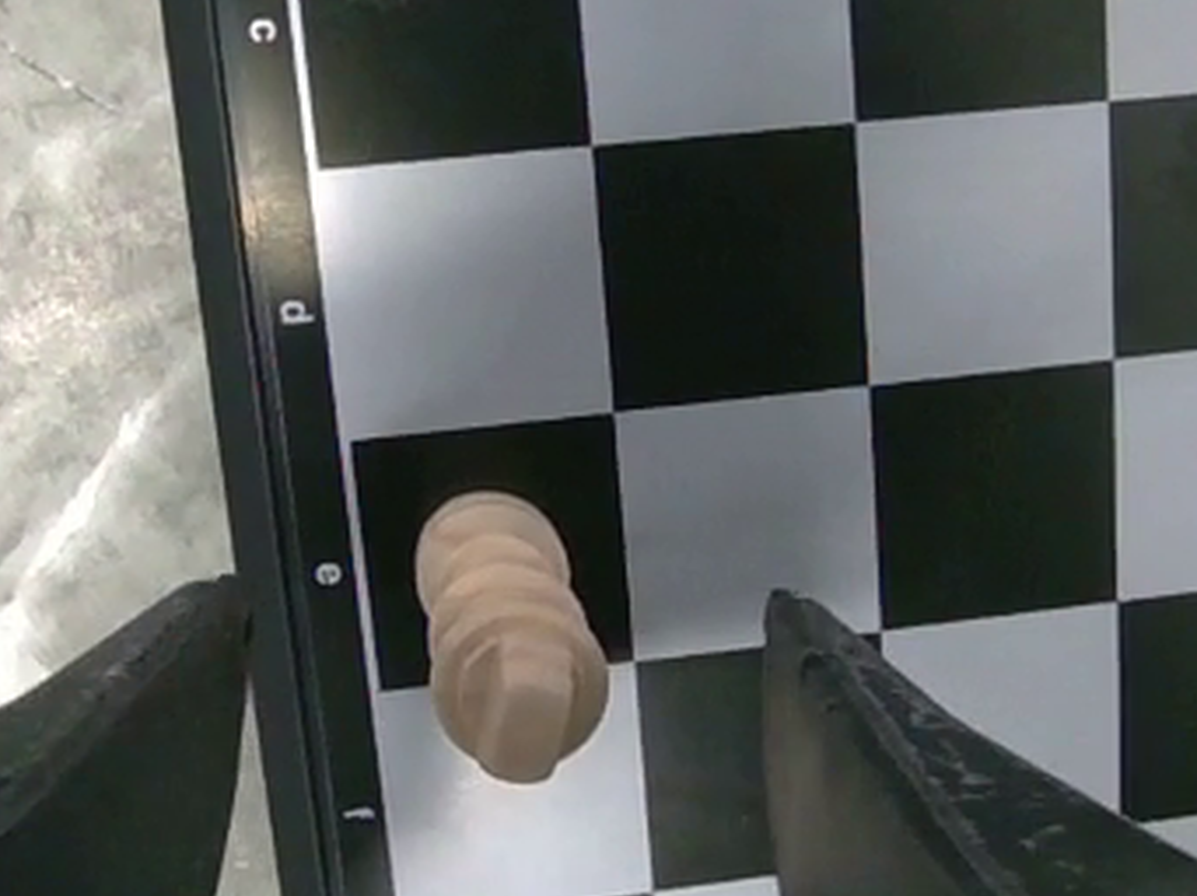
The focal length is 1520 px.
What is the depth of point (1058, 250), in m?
0.18
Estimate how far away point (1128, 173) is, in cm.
18.4
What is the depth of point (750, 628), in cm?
18.9
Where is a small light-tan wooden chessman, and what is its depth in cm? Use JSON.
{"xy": [512, 656], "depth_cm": 13.4}
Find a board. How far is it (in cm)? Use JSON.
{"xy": [1132, 120], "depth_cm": 18.3}
